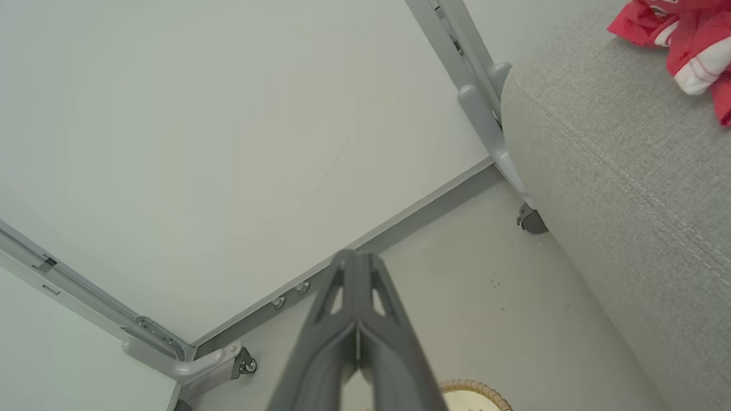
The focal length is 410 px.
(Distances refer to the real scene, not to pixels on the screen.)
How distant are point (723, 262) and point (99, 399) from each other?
39.76 inches

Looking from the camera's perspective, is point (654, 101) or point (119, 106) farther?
point (119, 106)

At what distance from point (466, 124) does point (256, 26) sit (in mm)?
431

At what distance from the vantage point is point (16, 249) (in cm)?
84.3

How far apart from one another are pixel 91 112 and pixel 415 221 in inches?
28.17

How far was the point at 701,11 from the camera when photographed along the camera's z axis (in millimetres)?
246

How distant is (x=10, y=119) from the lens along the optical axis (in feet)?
2.417

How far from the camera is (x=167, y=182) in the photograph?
0.833 meters

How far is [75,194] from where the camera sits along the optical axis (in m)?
0.828

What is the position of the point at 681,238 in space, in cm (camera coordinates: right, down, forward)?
(18.2, 1.9, 23.9)

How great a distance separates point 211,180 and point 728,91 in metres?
0.803

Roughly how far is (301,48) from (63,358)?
0.782 m

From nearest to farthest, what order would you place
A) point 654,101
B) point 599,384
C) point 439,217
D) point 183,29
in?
point 654,101
point 599,384
point 183,29
point 439,217

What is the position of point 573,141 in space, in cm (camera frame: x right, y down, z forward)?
(17.5, -5.4, 35.5)

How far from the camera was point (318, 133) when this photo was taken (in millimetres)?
809

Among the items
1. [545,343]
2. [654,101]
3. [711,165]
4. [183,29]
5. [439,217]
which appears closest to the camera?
[711,165]

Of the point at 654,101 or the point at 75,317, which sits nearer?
the point at 654,101

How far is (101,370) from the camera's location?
81.9cm

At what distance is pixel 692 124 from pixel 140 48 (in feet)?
2.560

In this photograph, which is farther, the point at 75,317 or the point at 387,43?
the point at 75,317

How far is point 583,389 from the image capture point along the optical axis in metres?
0.507

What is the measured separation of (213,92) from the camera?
751 millimetres

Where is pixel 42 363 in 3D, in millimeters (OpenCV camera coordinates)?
(-636, 311, 726)
